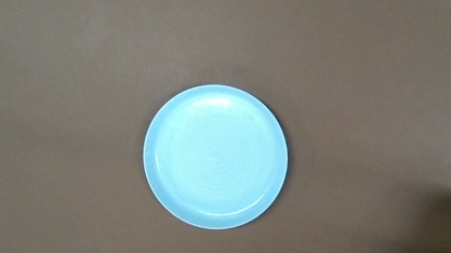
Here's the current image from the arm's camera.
The span of the light blue plate from edge to edge is 18.4 cm.
From where the picture was taken, the light blue plate is about 54.4 cm away.
